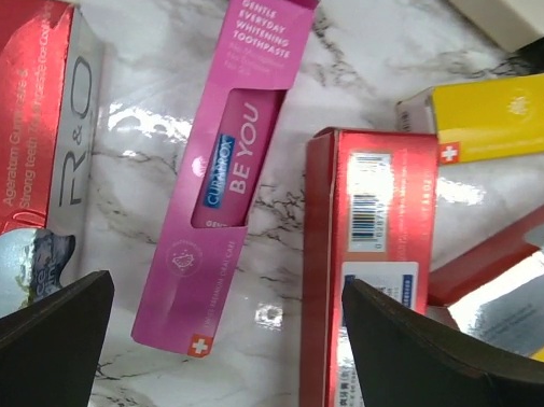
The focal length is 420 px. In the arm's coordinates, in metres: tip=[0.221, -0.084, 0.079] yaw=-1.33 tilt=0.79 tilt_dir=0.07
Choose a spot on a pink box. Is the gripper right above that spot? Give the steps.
Pink box: pixel (268, 17)
Spot straight below the gripper: (214, 272)
Error right in the picture ≈ 0.024 m
Error up in the picture ≈ 0.107 m
Picture right, in the arm's axes = (cos(yaw), sin(yaw)) = (cos(-1.33), sin(-1.33)) = (0.238, -0.971)
Picture up, in the arm's axes = (-sin(yaw), cos(yaw)) = (0.971, 0.238)
Move = error right * picture right + error up * picture up = 0.024 * (0.238, -0.971) + 0.107 * (0.971, 0.238) = (0.110, 0.002) m
New position = tip + move = (0.221, -0.084) + (0.110, 0.002) = (0.331, -0.082) m
Length of the move = sqrt(0.110^2 + 0.002^2) = 0.110 m
Lined up (within 0.02 m)? 0.110 >= 0.02, so no
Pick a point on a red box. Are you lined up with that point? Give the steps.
Red box: pixel (25, 54)
Spot straight below the gripper: (214, 272)
Error right in the picture ≈ -0.068 m
Error up in the picture ≈ 0.084 m
Picture right, in the arm's axes = (cos(yaw), sin(yaw)) = (cos(-1.33), sin(-1.33)) = (0.238, -0.971)
Picture up, in the arm's axes = (-sin(yaw), cos(yaw)) = (0.971, 0.238)
Move = error right * picture right + error up * picture up = -0.068 * (0.238, -0.971) + 0.084 * (0.971, 0.238) = (0.065, 0.086) m
New position = tip + move = (0.221, -0.084) + (0.065, 0.086) = (0.286, 0.002) m
Length of the move = sqrt(0.065^2 + 0.086^2) = 0.108 m
Lined up (within 0.02 m)? 0.108 >= 0.02, so no
